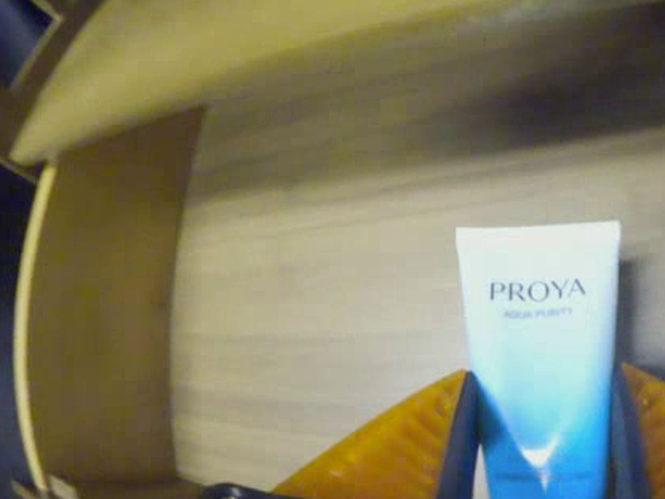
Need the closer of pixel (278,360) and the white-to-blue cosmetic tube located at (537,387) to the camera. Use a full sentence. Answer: Depth-wise, of pixel (278,360) and the white-to-blue cosmetic tube located at (537,387), the nearer is the white-to-blue cosmetic tube located at (537,387).
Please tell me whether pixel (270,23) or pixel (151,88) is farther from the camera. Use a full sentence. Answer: Ranking pixel (270,23) and pixel (151,88) by depth, the farther comes out as pixel (151,88).
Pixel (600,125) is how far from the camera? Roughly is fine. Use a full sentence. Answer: From the viewpoint of this photo, pixel (600,125) is 204 mm away.
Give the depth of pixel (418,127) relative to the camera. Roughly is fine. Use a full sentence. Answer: Pixel (418,127) sits 259 mm from the camera.
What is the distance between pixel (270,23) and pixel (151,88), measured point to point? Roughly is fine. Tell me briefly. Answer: Straight-line distance, pixel (270,23) to pixel (151,88): 59 mm.
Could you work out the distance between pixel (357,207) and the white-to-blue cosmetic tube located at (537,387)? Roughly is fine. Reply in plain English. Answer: Straight-line distance, pixel (357,207) to the white-to-blue cosmetic tube located at (537,387): 158 mm.
